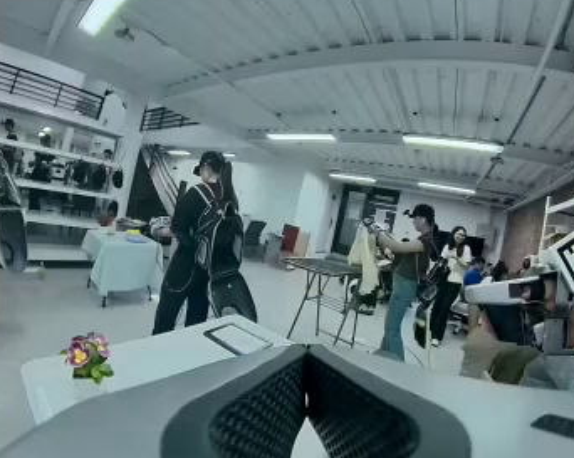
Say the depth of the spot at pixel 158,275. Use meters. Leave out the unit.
2.61

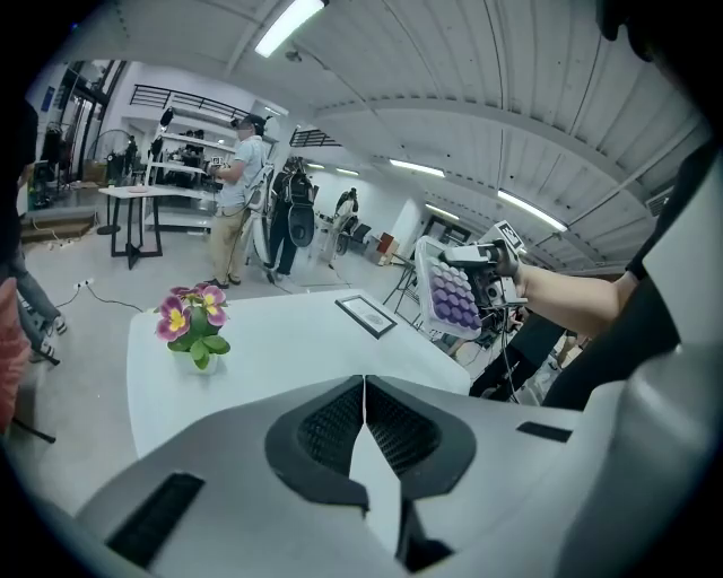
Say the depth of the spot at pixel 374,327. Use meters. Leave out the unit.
0.56

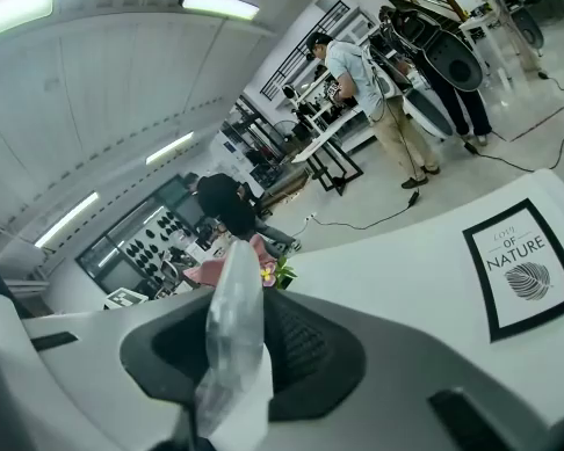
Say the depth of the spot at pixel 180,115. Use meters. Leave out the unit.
2.61

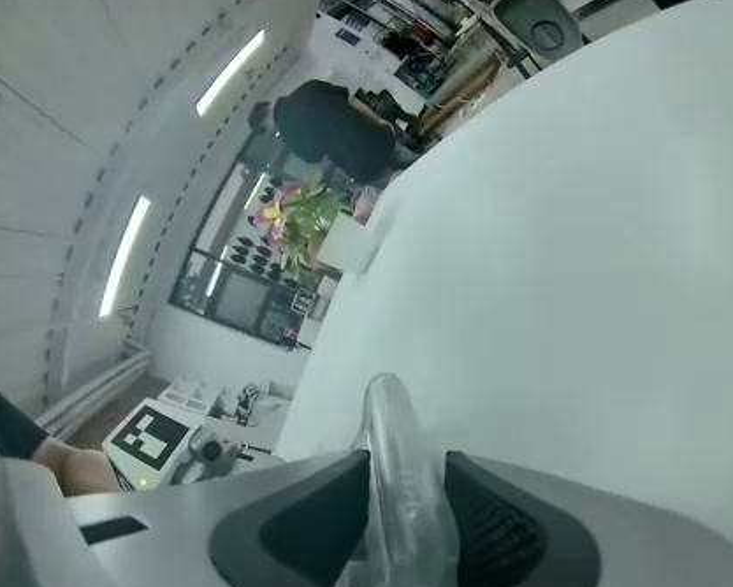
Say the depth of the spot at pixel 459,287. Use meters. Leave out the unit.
0.17

